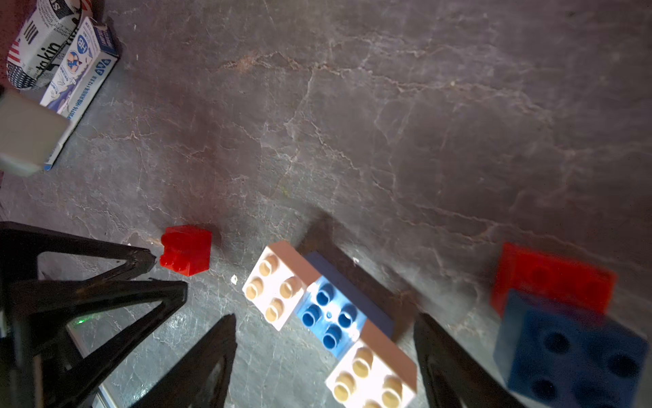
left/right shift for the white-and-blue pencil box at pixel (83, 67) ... 26 cm left
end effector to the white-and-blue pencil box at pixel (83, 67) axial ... 22 cm
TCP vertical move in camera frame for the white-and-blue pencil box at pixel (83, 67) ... up
